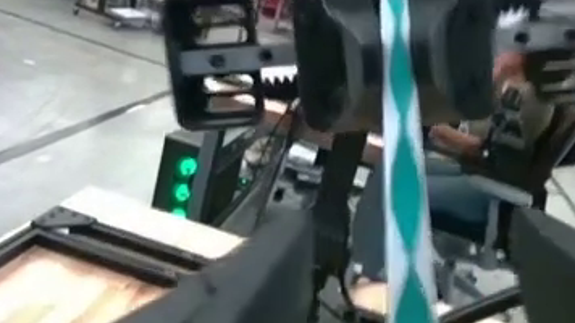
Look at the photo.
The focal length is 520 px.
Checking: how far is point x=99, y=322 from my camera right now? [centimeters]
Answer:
roughly 67 centimeters
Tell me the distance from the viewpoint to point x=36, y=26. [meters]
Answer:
roughly 5.47 meters
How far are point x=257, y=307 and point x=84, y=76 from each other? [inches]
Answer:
roughly 186 inches
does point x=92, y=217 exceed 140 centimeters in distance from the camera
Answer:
no
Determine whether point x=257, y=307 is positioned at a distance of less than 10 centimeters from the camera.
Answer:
yes
